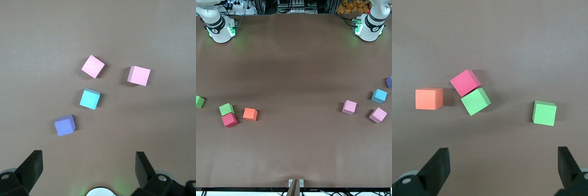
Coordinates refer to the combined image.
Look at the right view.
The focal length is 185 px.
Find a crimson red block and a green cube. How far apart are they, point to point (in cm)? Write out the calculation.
Crimson red block: at (465, 82), depth: about 53.9 cm
Green cube: at (475, 101), depth: about 53.8 cm
Offset across the image: about 6.4 cm
Depth offset = 53.9 - 53.8 = 0.1 cm
Straight-line distance = sqrt(offset across the image^2 + depth offset^2) = sqrt(6.4^2 + 0.1^2) = 6.4 cm
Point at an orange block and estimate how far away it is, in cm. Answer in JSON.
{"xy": [429, 99], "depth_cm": 54.3}
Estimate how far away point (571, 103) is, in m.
0.59
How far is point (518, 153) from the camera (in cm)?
61.1
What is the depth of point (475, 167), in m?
0.62
